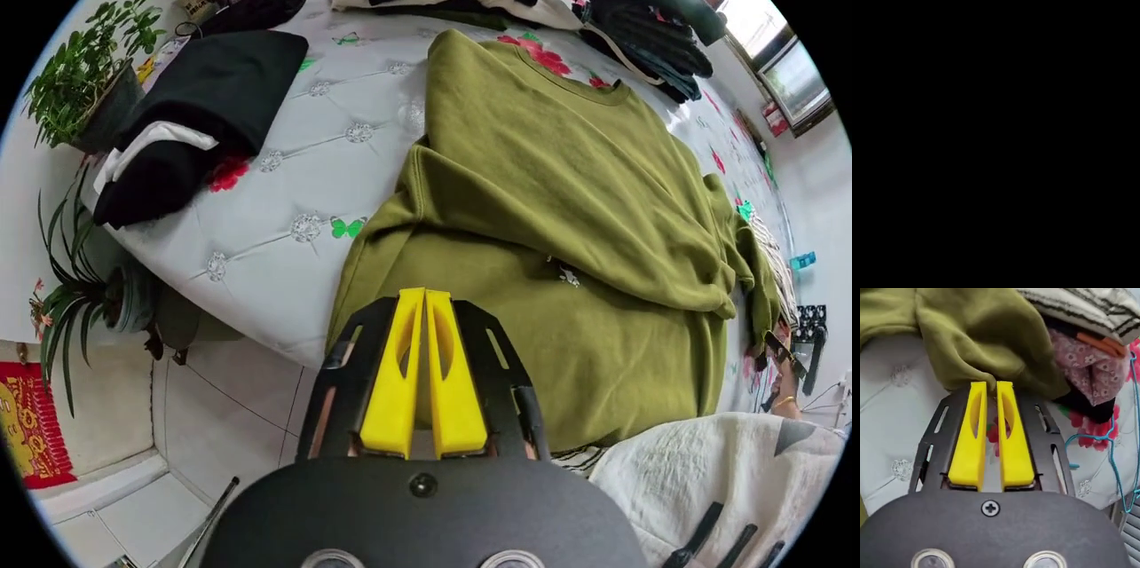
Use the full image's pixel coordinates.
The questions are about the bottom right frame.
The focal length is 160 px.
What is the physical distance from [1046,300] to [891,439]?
0.278m

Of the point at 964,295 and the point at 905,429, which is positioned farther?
the point at 905,429

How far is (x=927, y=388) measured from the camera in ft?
0.679

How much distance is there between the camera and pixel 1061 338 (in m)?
0.165

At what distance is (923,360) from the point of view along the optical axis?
200mm

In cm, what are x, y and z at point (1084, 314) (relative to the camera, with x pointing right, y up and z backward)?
(9.7, 11.6, -12.8)

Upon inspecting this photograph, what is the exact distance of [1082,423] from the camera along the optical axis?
0.892ft

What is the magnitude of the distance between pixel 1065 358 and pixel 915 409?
218 mm

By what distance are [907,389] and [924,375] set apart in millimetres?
34

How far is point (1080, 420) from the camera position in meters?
0.270

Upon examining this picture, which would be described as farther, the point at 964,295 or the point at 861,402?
the point at 861,402

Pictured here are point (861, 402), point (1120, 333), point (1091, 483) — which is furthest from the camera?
point (1091, 483)

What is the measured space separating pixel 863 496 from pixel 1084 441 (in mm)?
395

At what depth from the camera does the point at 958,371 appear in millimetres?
160

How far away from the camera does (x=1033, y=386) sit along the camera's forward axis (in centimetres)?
19.9

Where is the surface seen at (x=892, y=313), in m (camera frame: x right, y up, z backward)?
(-0.156, 0.156, -0.149)

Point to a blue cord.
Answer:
(1139, 425)

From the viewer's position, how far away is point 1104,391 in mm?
195
